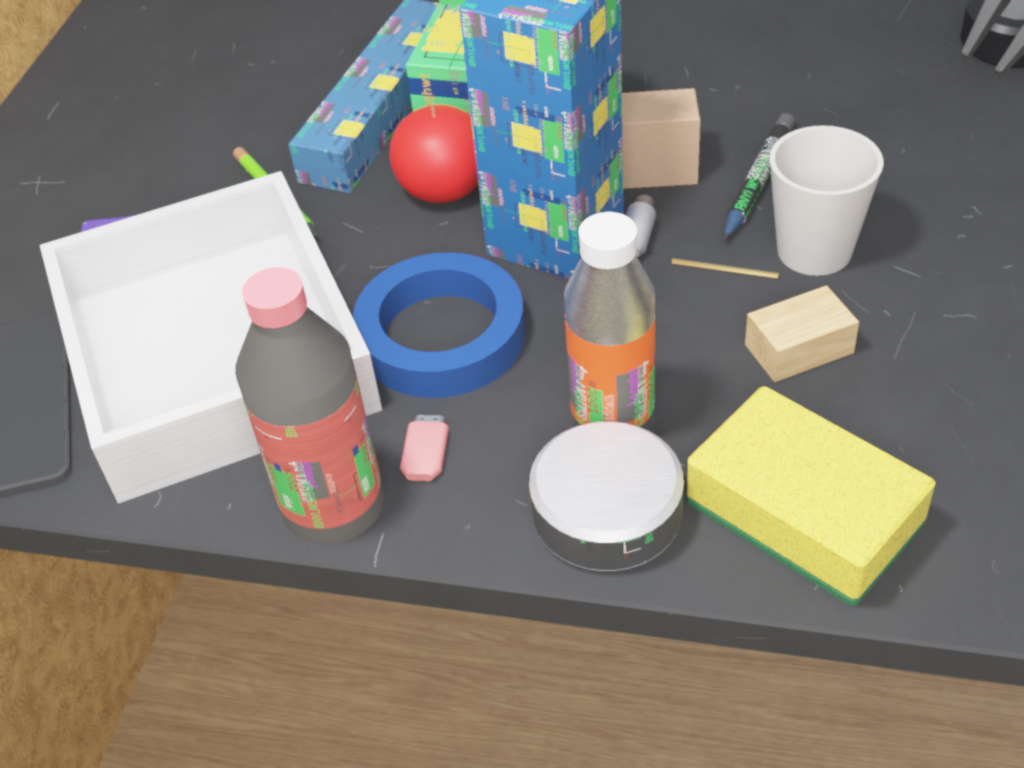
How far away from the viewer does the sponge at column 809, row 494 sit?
69.7 centimetres
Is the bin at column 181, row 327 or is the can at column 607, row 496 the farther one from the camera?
The bin
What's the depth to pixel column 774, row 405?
74.1 centimetres
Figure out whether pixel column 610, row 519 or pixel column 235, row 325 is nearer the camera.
Pixel column 610, row 519
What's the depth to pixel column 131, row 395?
83.4 centimetres
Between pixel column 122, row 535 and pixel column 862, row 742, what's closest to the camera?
Pixel column 122, row 535
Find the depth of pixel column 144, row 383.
84.0 centimetres
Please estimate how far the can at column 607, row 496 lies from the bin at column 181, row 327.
33.3 centimetres
